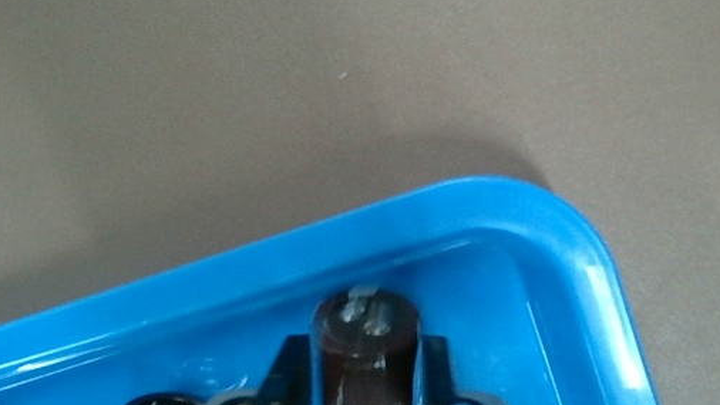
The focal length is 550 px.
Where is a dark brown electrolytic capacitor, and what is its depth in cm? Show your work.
Location: (367, 328)
Edges: (323, 401), (411, 401)
Span in the image = 411 - 323 = 88 px
Real span ≈ 2.4 cm
Depth = focal length × real span / span in the image = 550 × 2.4 / 88 = 15.0 cm
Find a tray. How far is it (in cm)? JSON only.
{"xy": [505, 272], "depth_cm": 17.4}
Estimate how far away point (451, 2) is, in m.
0.169
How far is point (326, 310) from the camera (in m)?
0.152
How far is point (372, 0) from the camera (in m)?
0.171
